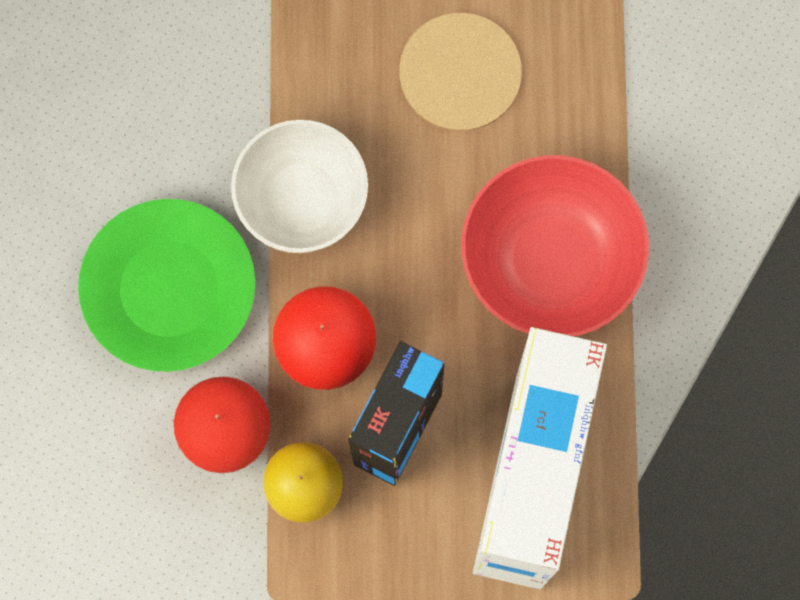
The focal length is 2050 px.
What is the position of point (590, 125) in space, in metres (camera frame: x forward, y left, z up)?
(1.702, -0.158, 0.145)

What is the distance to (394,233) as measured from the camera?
1684 millimetres

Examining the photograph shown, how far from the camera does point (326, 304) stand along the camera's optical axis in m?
1.599

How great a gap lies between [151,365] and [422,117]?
0.304 m

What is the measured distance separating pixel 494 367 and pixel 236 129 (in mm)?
293

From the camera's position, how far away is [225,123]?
5.600 ft

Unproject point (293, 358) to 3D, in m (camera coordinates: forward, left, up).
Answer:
(1.599, 0.083, -0.046)

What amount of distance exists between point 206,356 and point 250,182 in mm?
148

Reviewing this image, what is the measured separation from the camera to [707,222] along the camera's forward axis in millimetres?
1687

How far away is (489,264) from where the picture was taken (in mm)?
1664

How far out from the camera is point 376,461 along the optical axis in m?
1.539

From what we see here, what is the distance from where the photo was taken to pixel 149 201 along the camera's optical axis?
1.673 metres

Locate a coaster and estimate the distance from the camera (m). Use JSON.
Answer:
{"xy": [460, 71], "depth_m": 1.708}

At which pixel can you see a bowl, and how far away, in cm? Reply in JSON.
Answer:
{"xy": [299, 186], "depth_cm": 168.9}

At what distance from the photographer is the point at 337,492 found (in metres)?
1.600

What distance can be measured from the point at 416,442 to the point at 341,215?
19.7 cm
